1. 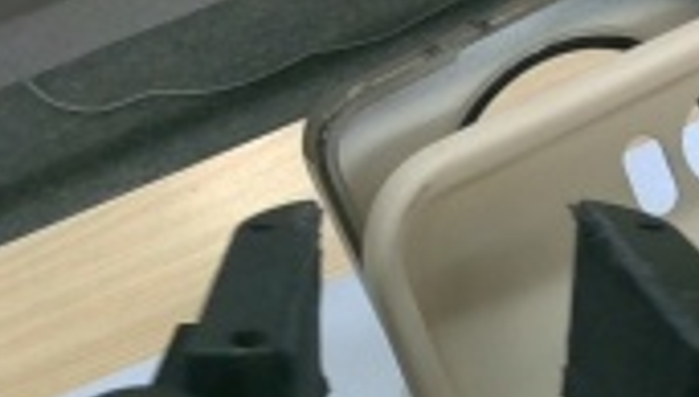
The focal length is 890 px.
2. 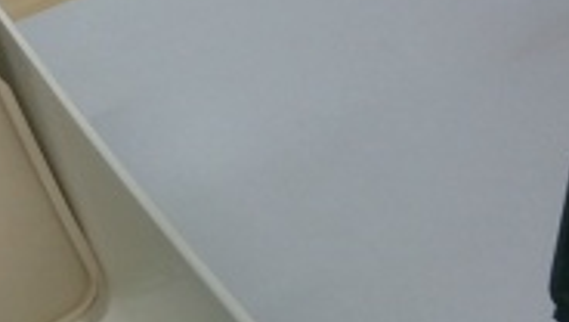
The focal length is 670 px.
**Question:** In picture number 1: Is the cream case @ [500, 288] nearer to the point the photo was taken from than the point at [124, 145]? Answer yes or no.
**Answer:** Yes.

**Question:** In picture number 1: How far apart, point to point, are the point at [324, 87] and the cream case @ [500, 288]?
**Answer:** 129.0 centimetres.

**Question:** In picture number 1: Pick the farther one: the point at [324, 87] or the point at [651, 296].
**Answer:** The point at [324, 87].

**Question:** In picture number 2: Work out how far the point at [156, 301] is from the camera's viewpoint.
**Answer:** 20.0 centimetres.

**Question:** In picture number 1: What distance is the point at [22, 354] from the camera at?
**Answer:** 32.0 centimetres.

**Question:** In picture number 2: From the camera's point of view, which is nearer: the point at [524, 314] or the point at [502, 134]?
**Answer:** The point at [524, 314].

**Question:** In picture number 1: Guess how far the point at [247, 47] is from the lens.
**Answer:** 151.2 centimetres.

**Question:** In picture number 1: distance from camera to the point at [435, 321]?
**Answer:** 12.6 centimetres.

